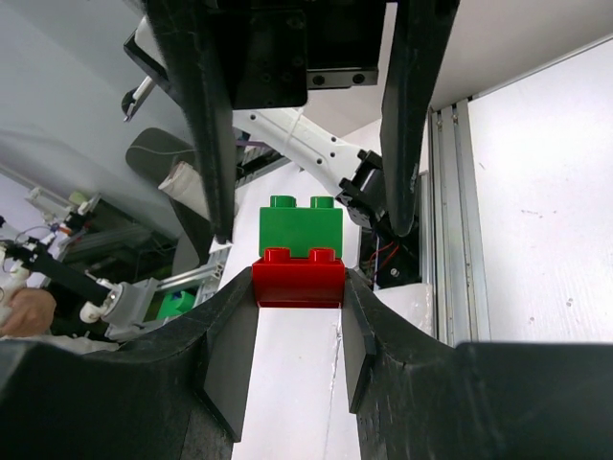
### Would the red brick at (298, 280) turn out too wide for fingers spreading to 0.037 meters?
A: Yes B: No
B: No

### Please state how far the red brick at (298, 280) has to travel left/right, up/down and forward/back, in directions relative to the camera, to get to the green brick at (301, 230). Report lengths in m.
right: 0.001 meters, up: 0.017 meters, forward: 0.011 meters

